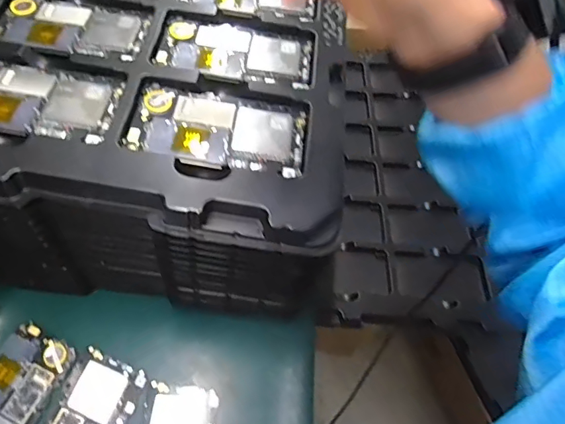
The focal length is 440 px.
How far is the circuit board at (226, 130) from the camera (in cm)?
32.5
